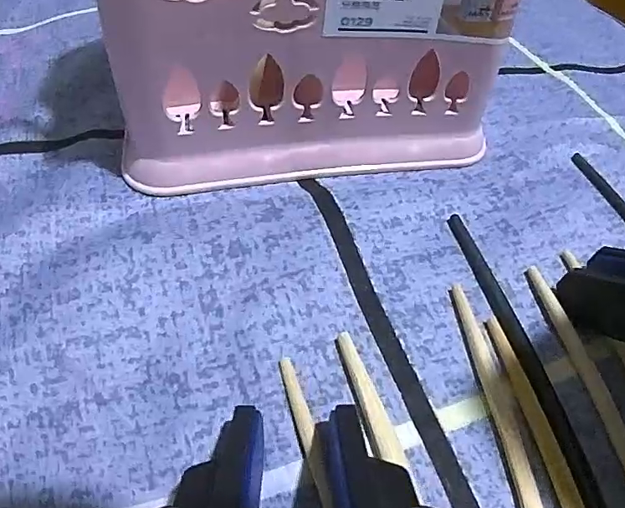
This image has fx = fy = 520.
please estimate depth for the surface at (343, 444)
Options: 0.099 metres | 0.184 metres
0.099 metres
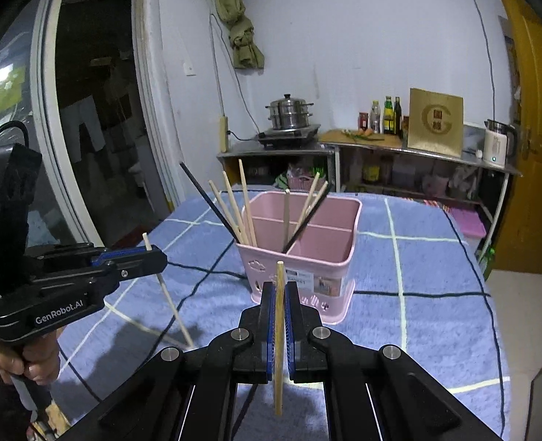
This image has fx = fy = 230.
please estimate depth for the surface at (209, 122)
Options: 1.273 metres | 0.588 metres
1.273 metres
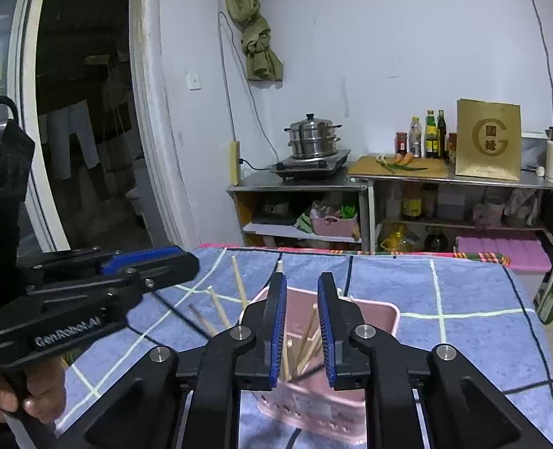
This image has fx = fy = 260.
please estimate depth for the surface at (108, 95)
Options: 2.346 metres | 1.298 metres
2.346 metres
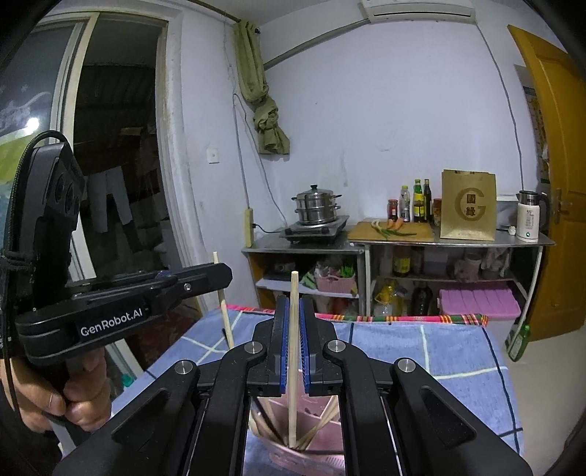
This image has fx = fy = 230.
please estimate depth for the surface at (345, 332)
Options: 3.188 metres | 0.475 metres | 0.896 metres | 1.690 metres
0.475 metres
